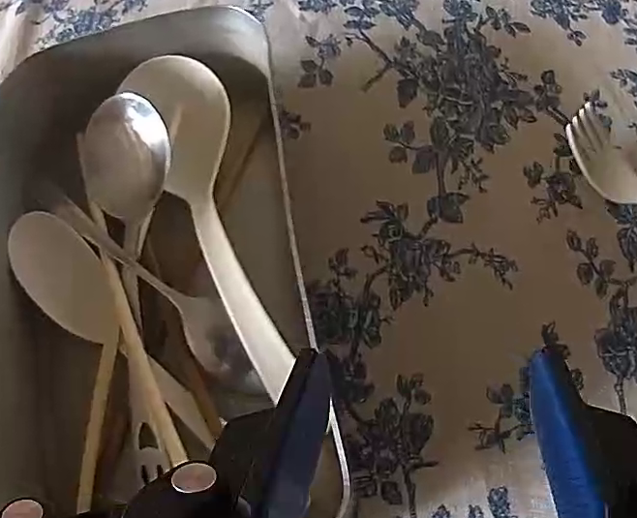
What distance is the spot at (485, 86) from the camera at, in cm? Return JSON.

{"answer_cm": 26.7}

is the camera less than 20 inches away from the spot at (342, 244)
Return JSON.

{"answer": true}

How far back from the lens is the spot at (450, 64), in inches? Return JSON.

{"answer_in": 10.8}

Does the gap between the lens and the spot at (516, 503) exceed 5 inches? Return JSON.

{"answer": true}

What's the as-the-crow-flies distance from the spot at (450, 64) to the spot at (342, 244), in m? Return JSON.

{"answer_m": 0.110}

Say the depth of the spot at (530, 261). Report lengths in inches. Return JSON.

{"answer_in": 8.9}

